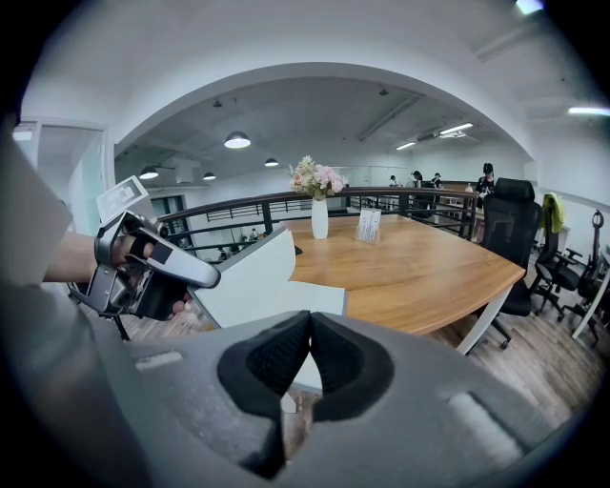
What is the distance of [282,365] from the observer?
69mm

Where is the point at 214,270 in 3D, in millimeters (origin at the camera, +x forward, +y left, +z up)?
(144, 102, -33)

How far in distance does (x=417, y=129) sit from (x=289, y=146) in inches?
188.30

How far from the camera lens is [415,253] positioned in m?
0.454

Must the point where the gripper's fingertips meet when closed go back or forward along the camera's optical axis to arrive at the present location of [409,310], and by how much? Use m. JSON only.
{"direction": "forward", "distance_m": 0.130}

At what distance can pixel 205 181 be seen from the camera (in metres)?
4.809

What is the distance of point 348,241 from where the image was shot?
2.021 ft

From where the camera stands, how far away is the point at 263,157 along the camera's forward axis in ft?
15.770

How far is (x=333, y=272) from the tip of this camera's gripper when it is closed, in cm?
31.1

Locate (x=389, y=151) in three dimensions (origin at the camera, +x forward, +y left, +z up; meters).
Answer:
(5.151, -3.598, 3.889)

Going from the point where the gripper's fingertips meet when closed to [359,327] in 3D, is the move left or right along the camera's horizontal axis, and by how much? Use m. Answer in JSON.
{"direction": "right", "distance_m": 0.037}

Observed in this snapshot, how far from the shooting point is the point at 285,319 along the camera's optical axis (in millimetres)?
88

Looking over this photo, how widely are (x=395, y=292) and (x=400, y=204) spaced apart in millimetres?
1269

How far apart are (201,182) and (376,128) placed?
680.4 centimetres

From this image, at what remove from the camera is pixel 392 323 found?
21.7 cm

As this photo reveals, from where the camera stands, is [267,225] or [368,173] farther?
[368,173]

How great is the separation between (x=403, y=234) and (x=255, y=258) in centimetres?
71.0

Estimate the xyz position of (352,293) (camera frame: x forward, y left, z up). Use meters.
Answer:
(0.312, -0.105, -0.121)

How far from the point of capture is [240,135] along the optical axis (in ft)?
7.265

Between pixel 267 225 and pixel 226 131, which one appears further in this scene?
pixel 226 131

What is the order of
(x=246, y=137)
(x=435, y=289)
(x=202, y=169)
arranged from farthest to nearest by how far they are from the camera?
(x=202, y=169), (x=246, y=137), (x=435, y=289)

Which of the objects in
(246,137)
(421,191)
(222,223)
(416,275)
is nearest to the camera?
(416,275)

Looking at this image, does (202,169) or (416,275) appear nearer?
(416,275)

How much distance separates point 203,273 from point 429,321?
0.366m

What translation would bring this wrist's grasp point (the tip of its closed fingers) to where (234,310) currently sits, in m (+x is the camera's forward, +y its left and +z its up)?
(0.049, 0.080, -0.032)

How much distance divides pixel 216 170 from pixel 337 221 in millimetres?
5855

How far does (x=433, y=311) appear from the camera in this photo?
0.218 metres
